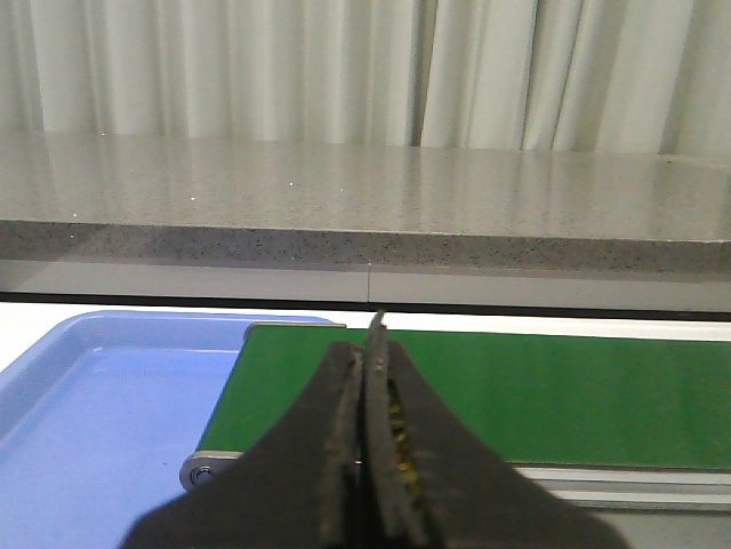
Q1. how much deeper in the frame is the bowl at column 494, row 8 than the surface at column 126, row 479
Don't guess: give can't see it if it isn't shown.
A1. can't see it

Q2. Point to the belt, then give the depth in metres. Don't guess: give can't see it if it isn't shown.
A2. column 549, row 388, 0.376 meters

